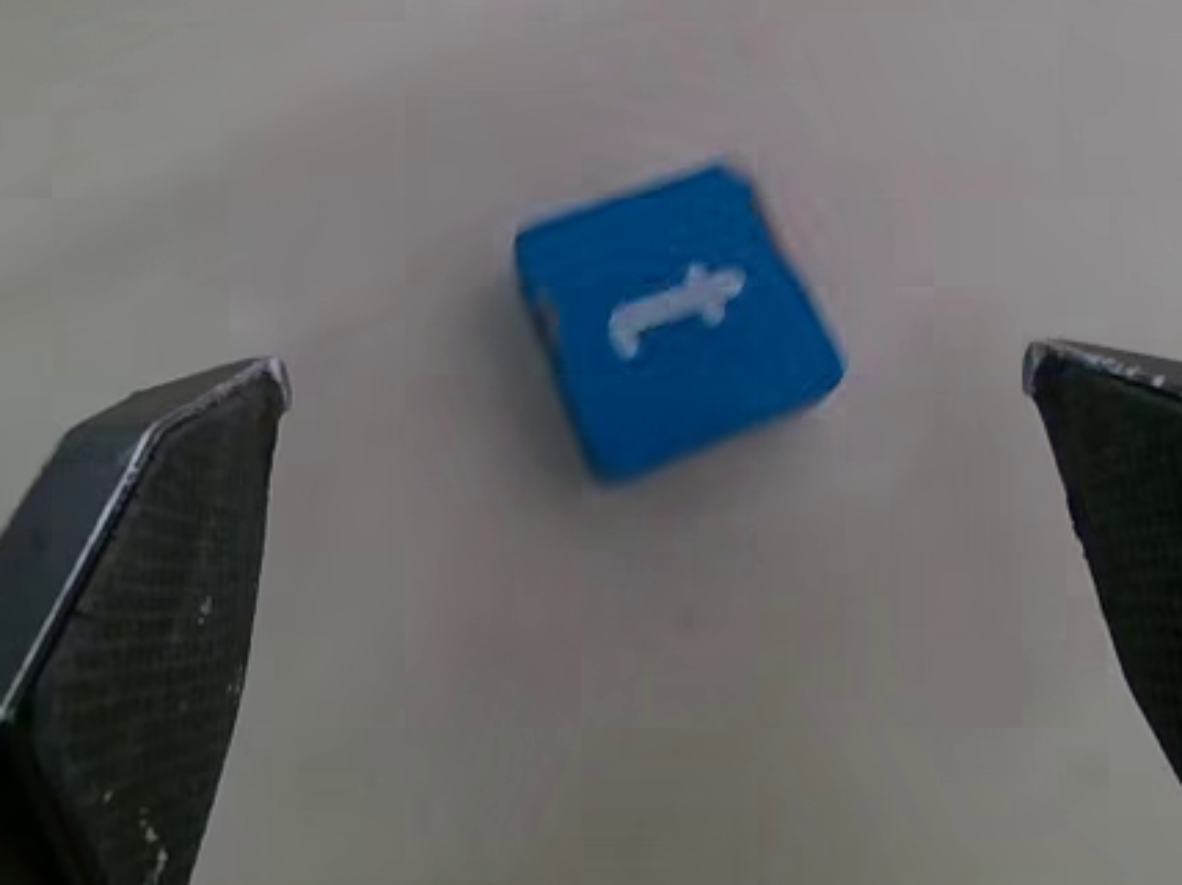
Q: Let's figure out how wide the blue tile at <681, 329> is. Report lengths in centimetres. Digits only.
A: 3.0
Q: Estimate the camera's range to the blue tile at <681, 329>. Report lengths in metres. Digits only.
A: 0.123
